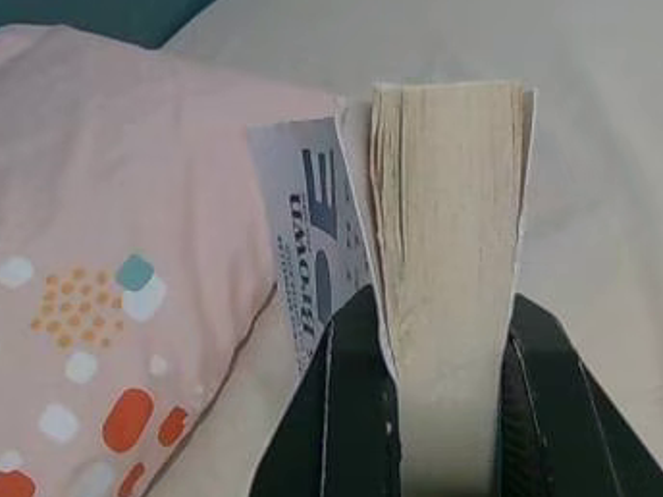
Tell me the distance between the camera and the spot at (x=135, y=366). 48.9cm
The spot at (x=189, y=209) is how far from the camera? 55.6cm
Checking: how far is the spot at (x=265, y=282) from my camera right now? 57.1cm
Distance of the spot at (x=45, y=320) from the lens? 48.4cm
